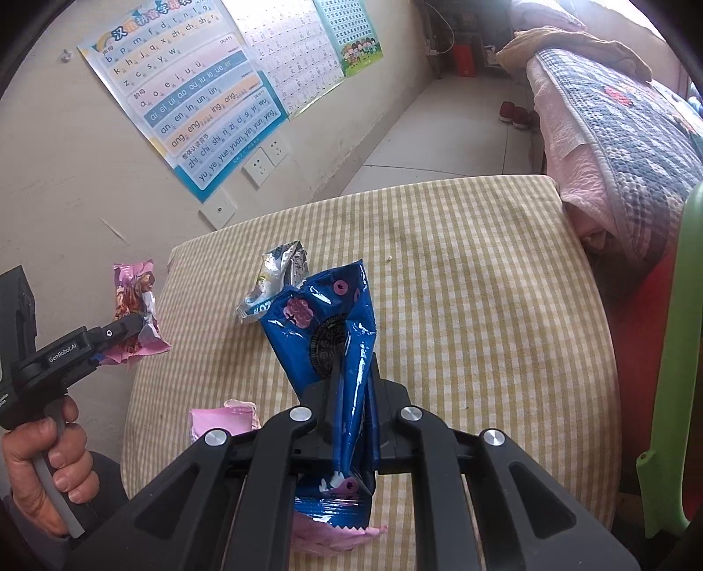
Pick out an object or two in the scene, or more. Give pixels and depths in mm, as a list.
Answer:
- flat pink wrapper (222,421): 130 mm
- silver wrapper (277,277): 231 mm
- pink bag (130,295): 190 mm
- tablecloth (483,307): 190 mm
- Oreo packet (329,333): 125 mm

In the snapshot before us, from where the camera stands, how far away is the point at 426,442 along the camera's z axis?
0.209 ft

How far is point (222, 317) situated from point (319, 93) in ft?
2.958

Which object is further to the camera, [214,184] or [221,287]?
[214,184]

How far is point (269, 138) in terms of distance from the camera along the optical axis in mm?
683

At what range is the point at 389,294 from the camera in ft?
0.731

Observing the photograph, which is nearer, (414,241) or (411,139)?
(414,241)

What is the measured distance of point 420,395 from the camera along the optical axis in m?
0.175

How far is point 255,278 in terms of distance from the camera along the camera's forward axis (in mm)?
285

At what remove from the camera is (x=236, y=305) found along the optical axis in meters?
0.276

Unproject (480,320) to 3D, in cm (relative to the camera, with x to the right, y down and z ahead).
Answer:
(9.7, 1.8, 18.7)

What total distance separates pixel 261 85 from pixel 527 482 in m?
0.903

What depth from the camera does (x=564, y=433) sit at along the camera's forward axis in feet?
0.404

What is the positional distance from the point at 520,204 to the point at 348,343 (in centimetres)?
22.9

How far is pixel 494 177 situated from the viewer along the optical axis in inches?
9.76

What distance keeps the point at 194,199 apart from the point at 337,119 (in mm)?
654

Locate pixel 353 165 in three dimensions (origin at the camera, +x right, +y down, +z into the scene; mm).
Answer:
(4, -554, 1052)

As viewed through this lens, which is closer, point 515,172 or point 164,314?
point 164,314
